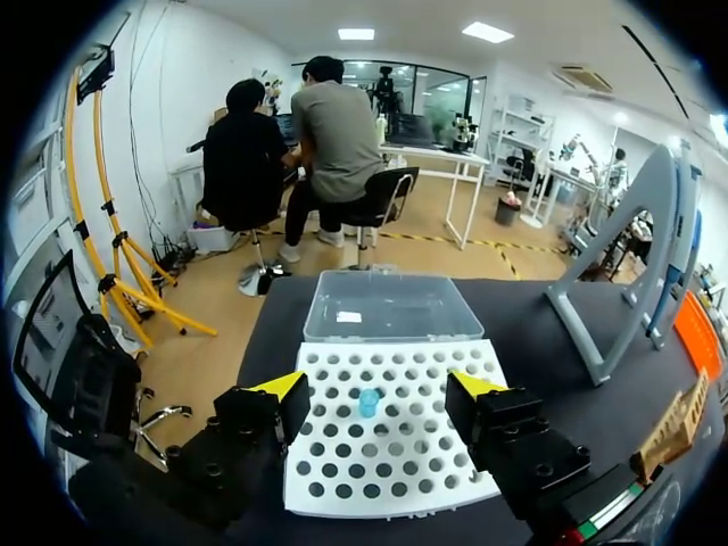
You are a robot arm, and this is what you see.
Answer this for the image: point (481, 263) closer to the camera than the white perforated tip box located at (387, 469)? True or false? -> false
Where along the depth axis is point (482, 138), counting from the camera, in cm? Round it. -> 366 cm
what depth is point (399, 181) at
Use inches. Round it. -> 35 in
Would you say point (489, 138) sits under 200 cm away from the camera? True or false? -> false
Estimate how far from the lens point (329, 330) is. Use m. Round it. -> 0.21 m
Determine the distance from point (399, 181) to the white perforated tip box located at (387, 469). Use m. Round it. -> 0.93 m
